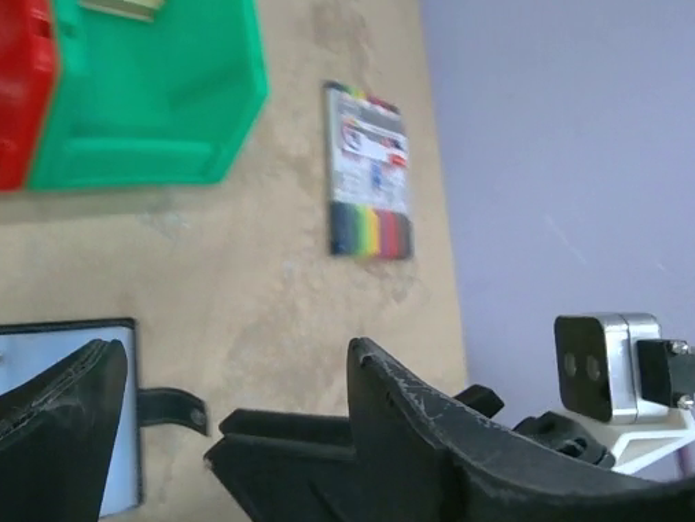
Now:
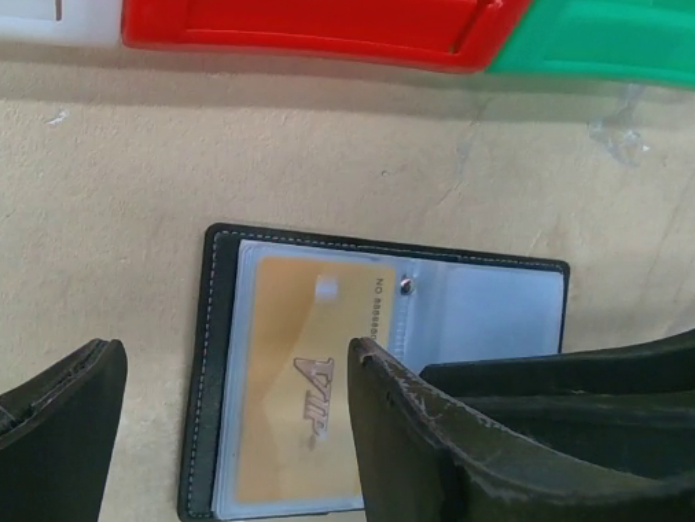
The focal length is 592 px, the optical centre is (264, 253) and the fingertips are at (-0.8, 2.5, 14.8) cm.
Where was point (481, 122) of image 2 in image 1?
[46, 223]
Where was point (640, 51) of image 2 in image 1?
[141, 167]
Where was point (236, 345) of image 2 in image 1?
out of view
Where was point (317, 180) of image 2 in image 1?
out of view
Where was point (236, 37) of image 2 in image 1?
out of view
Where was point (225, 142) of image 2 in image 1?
out of view
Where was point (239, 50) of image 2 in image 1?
out of view
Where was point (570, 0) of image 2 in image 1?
[69, 139]
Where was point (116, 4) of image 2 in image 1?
out of view
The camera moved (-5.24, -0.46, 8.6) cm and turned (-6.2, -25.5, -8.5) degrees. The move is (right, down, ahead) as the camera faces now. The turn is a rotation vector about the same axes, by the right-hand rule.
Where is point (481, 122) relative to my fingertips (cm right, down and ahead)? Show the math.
Match in image 1: (46, 223)
Lens distortion: small
Without the rotation = (46, 223) rotated by (6.2, 25.5, 8.5) degrees = (328, 149)
Parallax in x = 328 - 481 = -153 px
Pixels from centre = 328 - 264 = 64 px
Depth = (focal length × move right - pixels from centre × move ahead) / parallax = (592 × (-5.24) - 64 × 8.6) / (-153) = (-3102.08 - 550.4) / (-153) = -3652.48 / (-153) = 23.9 cm
Right of the camera = (x - centre x) × depth / focal length = (481 - 264) × 23.9 / 592 = 8.8 cm
Down from the camera = (y - centre y) × depth / focal length = (122 - 253) × 23.9 / 592 = -5.3 cm
From the fingertips = (right, down, depth) - fingertips = (8.8, -5.3, 23.9) - (-0.8, 2.5, 14.8) = (9.6, -7.8, 9.1) cm
Between the fingers? no
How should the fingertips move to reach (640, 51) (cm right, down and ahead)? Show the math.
Match in image 1: (141, 167)
Lens distortion: small
Without the rotation = (141, 167) rotated by (6.2, 25.5, 8.5) degrees = (428, 100)
Parallax in x = 428 - 640 = -212 px
Pixels from centre = 428 - 264 = 164 px
Depth = (focal length × move right - pixels from centre × move ahead) / parallax = (592 × (-5.24) - 164 × 8.6) / (-212) = (-3102.08 - 1410.4) / (-212) = -4512.48 / (-212) = 21.3 cm
Right of the camera ≈ 13.7 cm
Down from the camera ≈ -7.3 cm
From the fingertips = (right, down, depth) - fingertips = (13.7, -7.3, 21.3) - (-0.8, 2.5, 14.8) = (14.5, -9.8, 6.5) cm
Between the fingers? no
